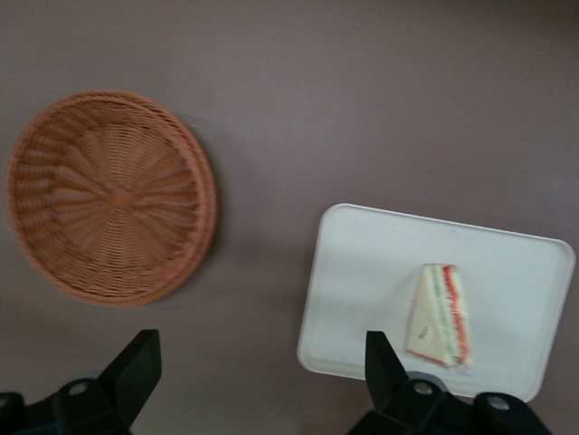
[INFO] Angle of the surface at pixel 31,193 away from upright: 34 deg
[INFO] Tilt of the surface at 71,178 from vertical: 89 deg
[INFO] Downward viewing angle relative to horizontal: 84 deg
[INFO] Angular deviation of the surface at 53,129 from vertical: 32 deg
